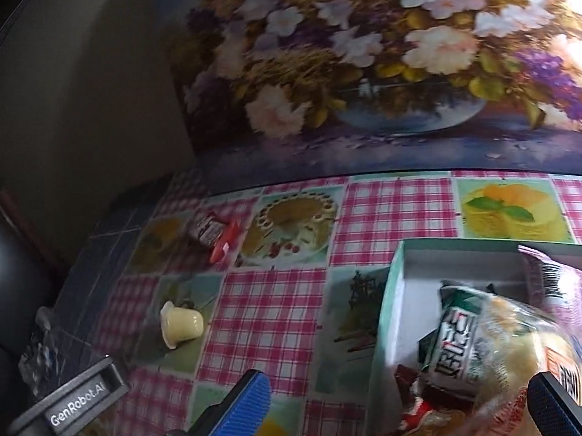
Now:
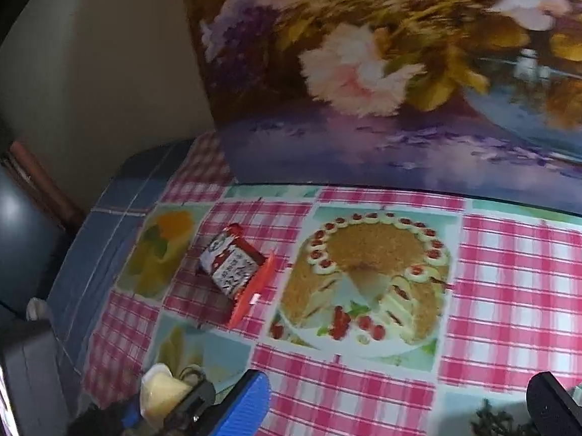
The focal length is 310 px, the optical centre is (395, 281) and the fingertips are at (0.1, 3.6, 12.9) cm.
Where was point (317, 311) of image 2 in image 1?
[262, 247]
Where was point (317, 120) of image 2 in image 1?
[258, 143]
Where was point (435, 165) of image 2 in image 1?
[327, 159]
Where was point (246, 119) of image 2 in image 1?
[216, 148]
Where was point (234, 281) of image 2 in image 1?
[212, 237]
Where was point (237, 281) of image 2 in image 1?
[215, 237]
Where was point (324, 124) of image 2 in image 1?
[262, 145]
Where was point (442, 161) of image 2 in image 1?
[330, 155]
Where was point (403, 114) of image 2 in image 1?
[304, 132]
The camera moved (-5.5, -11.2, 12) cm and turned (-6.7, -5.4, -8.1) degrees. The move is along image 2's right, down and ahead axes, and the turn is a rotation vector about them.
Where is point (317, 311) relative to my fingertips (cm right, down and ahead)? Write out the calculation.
Match in image 1: (262, 247)
Lens distortion: small
With the camera's turn undone = (262, 247) rotated by (6.7, 5.4, 8.1) degrees = (301, 195)
Disparity in y = 195 - 311 = -116 px
Pixels from centre = 195 - 281 = -86 px
Depth = (focal length × move down - pixels from centre × move ahead) / disparity = (310 × (-11.2) - (-86) × 12) / (-116) = (-3472 - (-1032)) / (-116) = -2440 / (-116) = 21.0 cm
Right of the camera = (x - centre x) × depth / focal length = (317 - 395) × 21.0 / 310 = -5.3 cm
Down from the camera = (y - centre y) × depth / focal length = (311 - 281) × 21.0 / 310 = 2.0 cm
Offset = (right, down, depth) - fingertips = (-5.3, 2.0, 21.0) - (0.1, 3.6, 12.9) = (-5.4, -1.6, 8.1) cm
Between the fingers? no
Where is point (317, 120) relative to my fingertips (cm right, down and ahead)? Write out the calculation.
Match in image 1: (258, 143)
Lens distortion: too large to triangulate
Depth ≈ 20.9 cm
Right of the camera ≈ -6.0 cm
Down from the camera ≈ -12.4 cm
Offset = (right, down, depth) - fingertips = (-6.0, -12.4, 20.9) - (0.1, 3.6, 12.9) = (-6.1, -16.0, 8.0) cm
Between the fingers? no
